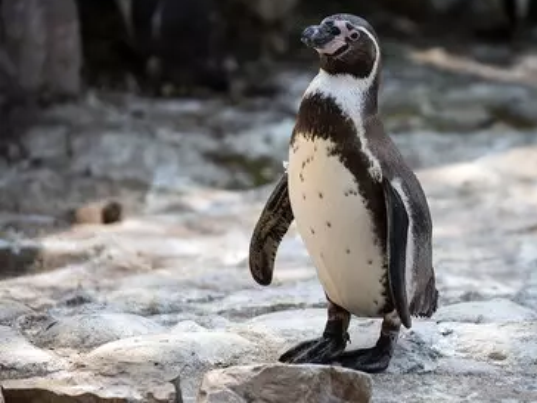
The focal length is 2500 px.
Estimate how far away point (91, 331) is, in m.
5.527
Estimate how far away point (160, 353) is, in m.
5.172
